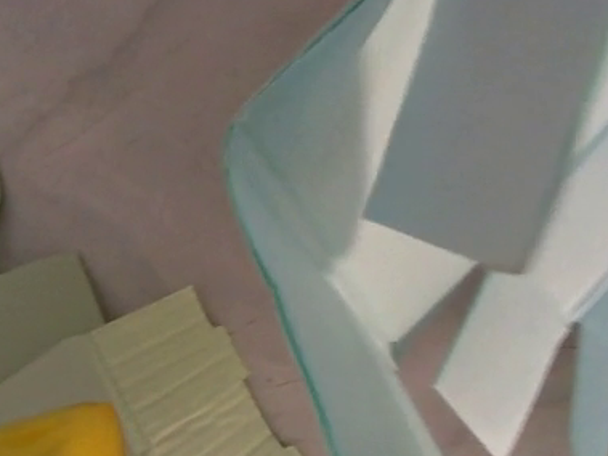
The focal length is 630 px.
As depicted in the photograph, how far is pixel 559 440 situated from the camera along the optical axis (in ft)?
0.64

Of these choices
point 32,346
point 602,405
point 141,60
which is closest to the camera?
point 602,405

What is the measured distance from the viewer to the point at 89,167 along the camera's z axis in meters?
0.23

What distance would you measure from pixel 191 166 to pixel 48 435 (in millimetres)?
149

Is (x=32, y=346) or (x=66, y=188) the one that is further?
(x=66, y=188)

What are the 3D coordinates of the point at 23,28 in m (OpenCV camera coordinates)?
(-0.104, -0.074, 0.240)

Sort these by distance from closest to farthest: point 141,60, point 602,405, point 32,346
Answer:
point 602,405 < point 32,346 < point 141,60

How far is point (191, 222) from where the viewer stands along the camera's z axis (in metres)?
0.22

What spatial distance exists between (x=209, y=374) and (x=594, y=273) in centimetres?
12.2

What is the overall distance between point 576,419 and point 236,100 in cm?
15.3

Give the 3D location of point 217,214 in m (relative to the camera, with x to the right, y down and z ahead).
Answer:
(-0.029, -0.005, 0.220)

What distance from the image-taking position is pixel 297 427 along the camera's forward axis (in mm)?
209

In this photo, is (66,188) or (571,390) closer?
(571,390)

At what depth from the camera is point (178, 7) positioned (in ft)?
0.75

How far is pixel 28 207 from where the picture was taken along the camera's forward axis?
23.3 cm

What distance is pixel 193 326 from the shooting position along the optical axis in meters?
0.21

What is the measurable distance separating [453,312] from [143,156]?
0.12 meters

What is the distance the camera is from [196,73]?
22.6 cm

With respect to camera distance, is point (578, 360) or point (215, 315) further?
point (215, 315)

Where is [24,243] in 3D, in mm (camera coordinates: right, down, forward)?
(-98, 5, 232)

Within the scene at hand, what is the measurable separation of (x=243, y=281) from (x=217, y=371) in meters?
0.03

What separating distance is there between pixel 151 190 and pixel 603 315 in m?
0.15

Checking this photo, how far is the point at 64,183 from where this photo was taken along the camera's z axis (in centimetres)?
23.1
